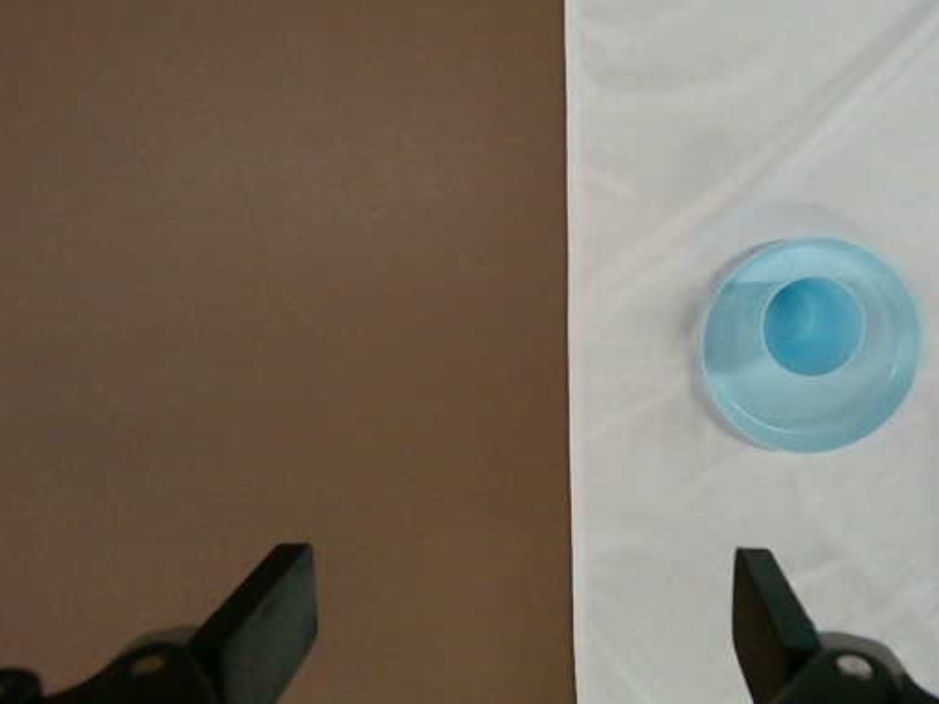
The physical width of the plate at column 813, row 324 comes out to 18.6 cm.
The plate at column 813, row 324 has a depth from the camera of 59.2 cm.
